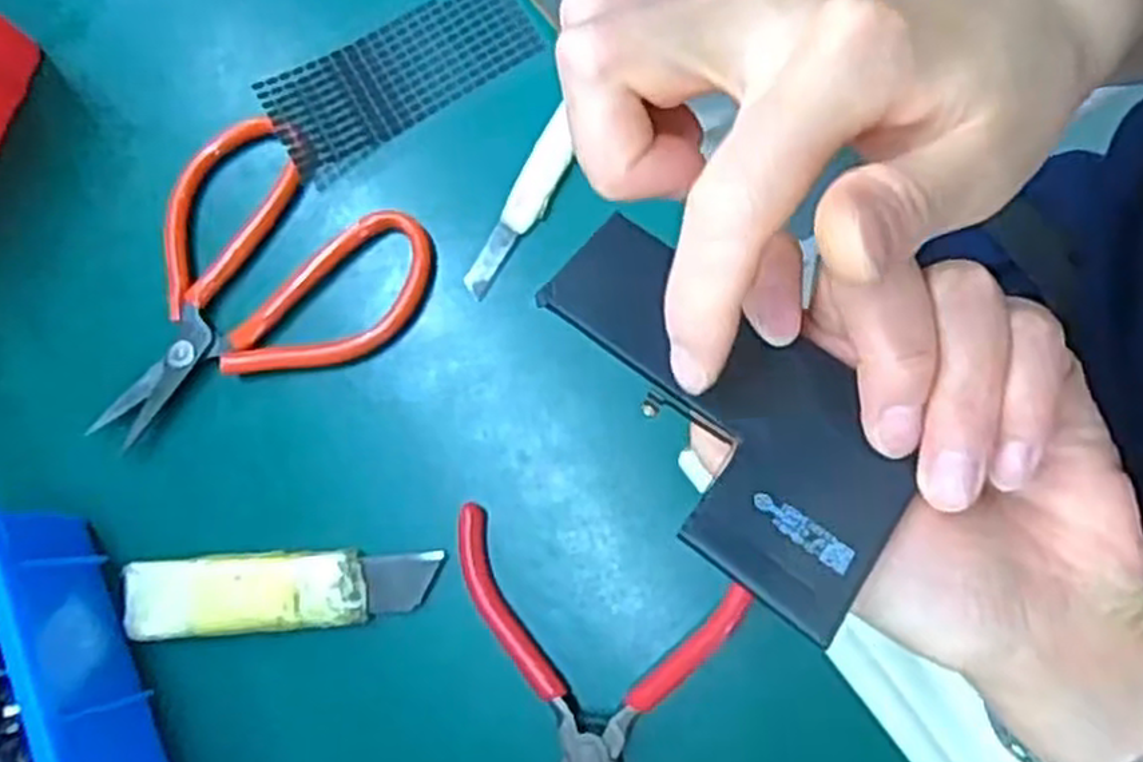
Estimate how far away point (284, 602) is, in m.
0.322
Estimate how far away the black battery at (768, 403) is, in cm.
22.3
